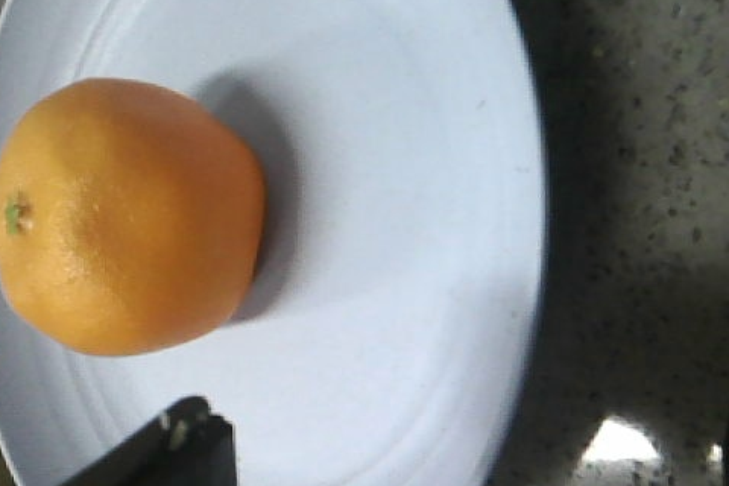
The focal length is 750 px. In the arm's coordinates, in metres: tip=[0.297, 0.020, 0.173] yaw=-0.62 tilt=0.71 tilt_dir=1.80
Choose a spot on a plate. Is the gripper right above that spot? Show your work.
Plate: pixel (339, 23)
Where the gripper would land: (625, 399)
Gap right in the image ≈ -0.076 m
Gap up in the image ≈ 0.101 m
Image right, in the arm's axes = (cos(yaw), sin(yaw)) = (cos(-0.62), sin(-0.62)) = (0.814, -0.581)
Image up, in the arm's axes = (-sin(yaw), cos(yaw)) = (0.581, 0.814)
Move = gap right · image right + gap up · image up = -0.076 · (0.814, -0.581) + 0.101 · (0.581, 0.814) = (-0.003, 0.126) m
New position = tip + move = (0.297, 0.020) + (-0.003, 0.126) = (0.294, 0.146) m
Distance to move = √((-0.003)² + 0.126²) = 0.126 m
Lined up (within 0.02 m)? 0.126 ≥ 0.02, so no
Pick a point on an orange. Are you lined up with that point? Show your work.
Orange: pixel (126, 196)
Where the gripper would land: (625, 399)
Gap right in the image ≈ -0.101 m
Gap up in the image ≈ 0.049 m
Image right, in the arm's axes = (cos(yaw), sin(yaw)) = (cos(-0.62), sin(-0.62)) = (0.814, -0.581)
Image up, in the arm's axes = (-sin(yaw), cos(yaw)) = (0.581, 0.814)
Move = gap right · image right + gap up · image up = -0.101 · (0.814, -0.581) + 0.049 · (0.581, 0.814) = (-0.054, 0.099) m
New position = tip + move = (0.297, 0.020) + (-0.054, 0.099) = (0.243, 0.119) m
Distance to move = √((-0.054)² + 0.099²) = 0.113 m
Lined up (within 0.02 m)? 0.113 ≥ 0.02, so no
